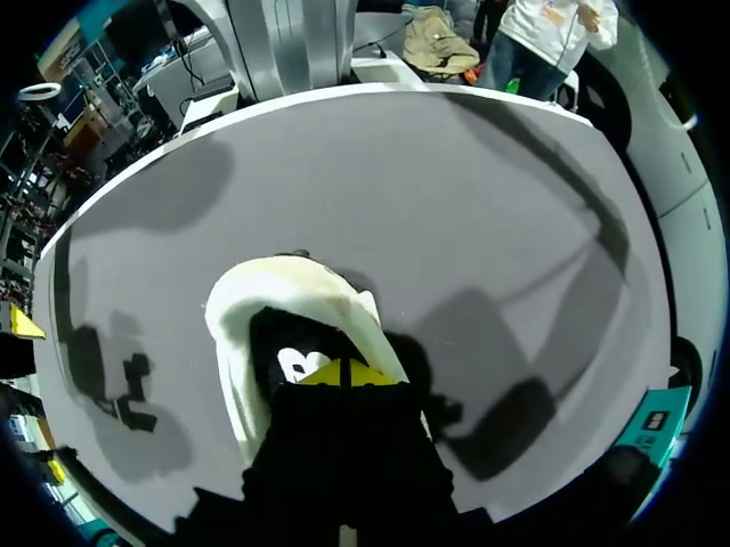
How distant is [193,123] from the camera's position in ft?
1.71

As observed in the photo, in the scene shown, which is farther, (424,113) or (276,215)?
(424,113)

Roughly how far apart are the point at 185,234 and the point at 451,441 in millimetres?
310

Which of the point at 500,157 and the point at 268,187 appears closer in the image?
the point at 268,187

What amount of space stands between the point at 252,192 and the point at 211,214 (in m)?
0.05

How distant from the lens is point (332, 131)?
0.23 m

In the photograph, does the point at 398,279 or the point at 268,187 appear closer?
the point at 398,279

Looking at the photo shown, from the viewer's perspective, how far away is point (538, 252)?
0.20 meters

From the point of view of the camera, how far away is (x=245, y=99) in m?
0.52

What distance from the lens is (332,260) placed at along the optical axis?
0.19 meters

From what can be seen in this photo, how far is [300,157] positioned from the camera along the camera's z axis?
22.2 centimetres

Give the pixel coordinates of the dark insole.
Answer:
(299, 362)

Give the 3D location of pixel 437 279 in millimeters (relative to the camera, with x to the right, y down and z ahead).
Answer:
(65, 6, 190)

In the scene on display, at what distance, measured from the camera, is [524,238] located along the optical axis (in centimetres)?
20.3

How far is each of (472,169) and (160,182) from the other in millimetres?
379

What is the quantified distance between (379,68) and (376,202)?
0.76 m

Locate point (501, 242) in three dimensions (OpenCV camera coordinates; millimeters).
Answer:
(138, -29, 201)

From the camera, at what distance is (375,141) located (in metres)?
0.23
